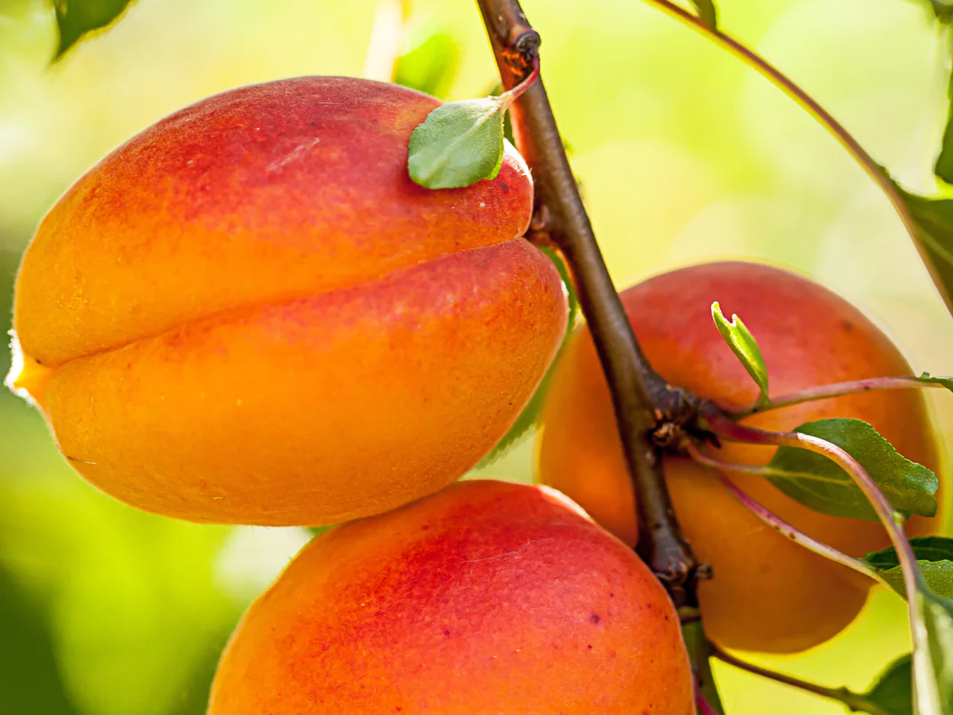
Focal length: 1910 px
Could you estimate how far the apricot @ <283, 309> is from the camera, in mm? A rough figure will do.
about 175 mm
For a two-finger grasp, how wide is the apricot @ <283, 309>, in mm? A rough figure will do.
about 41 mm
